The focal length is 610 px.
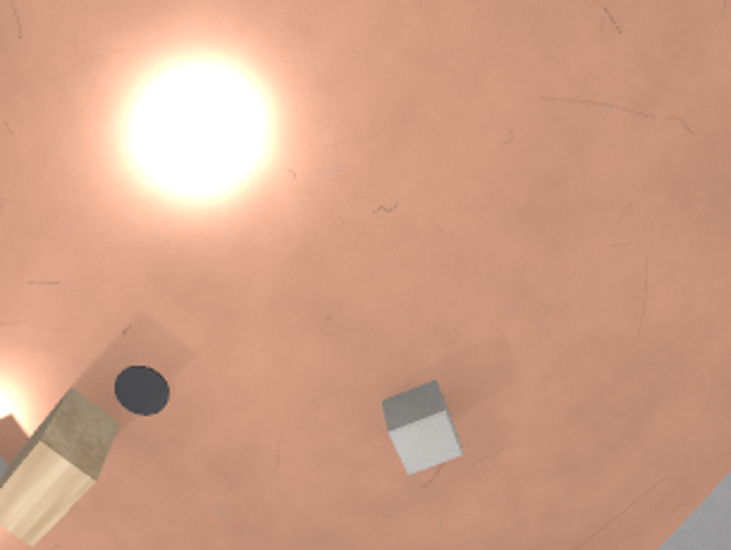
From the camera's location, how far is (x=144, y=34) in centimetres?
18.5

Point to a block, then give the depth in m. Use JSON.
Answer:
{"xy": [421, 426], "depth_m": 0.224}

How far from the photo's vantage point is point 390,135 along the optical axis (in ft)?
0.68

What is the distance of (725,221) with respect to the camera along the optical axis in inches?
9.06

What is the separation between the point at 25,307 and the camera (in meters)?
0.22

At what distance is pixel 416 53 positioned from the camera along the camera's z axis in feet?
0.65

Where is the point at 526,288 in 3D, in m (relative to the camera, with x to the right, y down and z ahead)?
(0.063, 0.005, 0.233)

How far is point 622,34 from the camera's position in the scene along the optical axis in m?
0.20

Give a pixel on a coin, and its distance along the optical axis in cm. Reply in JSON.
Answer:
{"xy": [142, 390], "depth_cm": 23.2}

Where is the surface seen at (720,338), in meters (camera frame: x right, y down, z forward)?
(0.168, 0.026, 0.252)

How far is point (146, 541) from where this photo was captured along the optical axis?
0.27 metres

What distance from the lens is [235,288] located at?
0.729 ft
